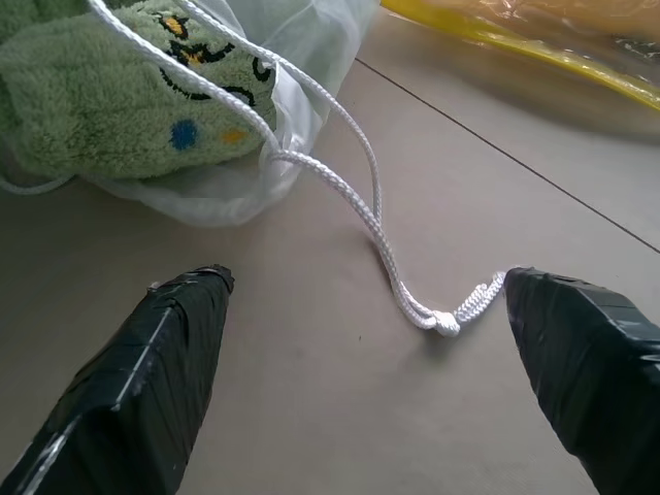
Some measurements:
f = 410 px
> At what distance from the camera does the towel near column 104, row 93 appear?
It's roughly 5.0 inches from the lens.
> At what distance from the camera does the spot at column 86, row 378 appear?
It's roughly 2.3 inches from the lens.
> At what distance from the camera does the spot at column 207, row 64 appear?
It's roughly 5.4 inches from the lens.
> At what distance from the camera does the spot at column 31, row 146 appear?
It's roughly 5.0 inches from the lens.
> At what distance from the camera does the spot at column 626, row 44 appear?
It's roughly 9.7 inches from the lens.
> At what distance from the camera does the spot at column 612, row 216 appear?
It's roughly 7.4 inches from the lens.
